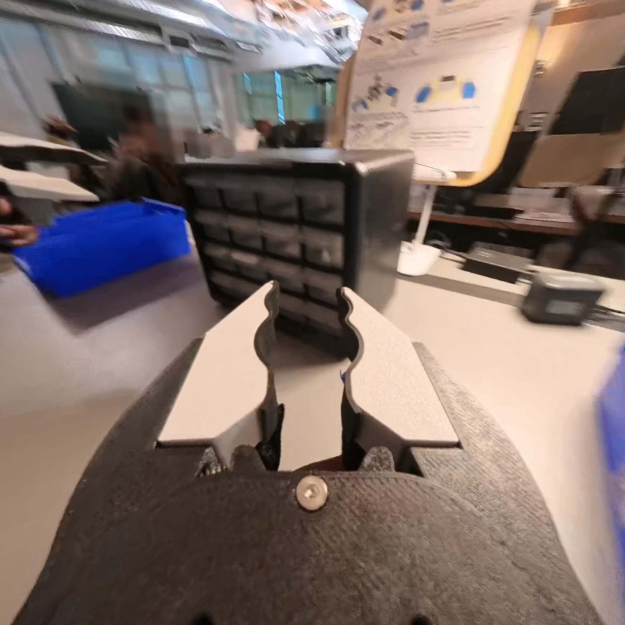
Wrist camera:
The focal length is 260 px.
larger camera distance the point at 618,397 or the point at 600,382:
the point at 600,382
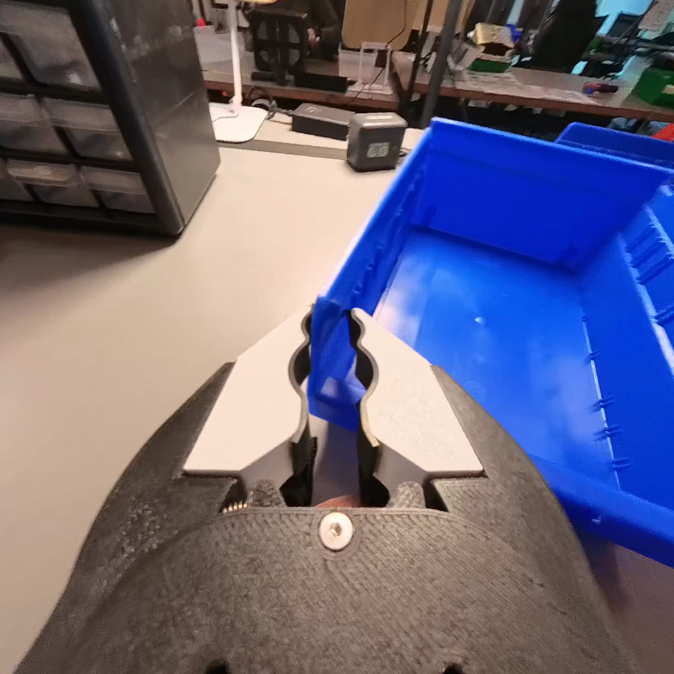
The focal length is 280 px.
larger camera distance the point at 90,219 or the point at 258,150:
the point at 258,150
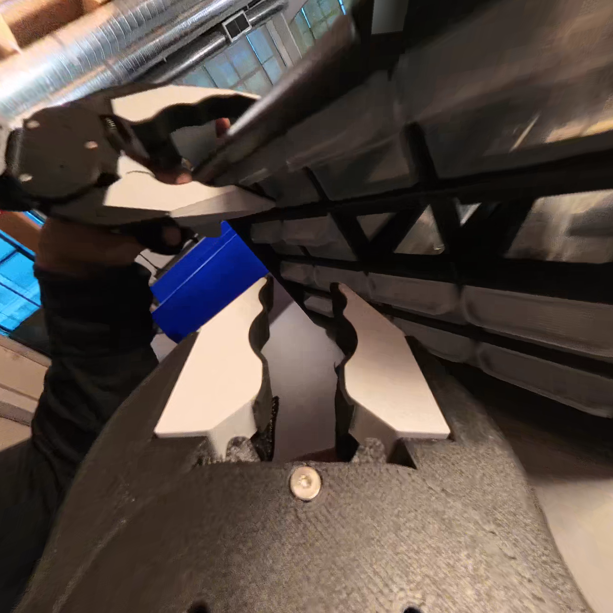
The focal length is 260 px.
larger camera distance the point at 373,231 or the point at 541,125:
the point at 373,231
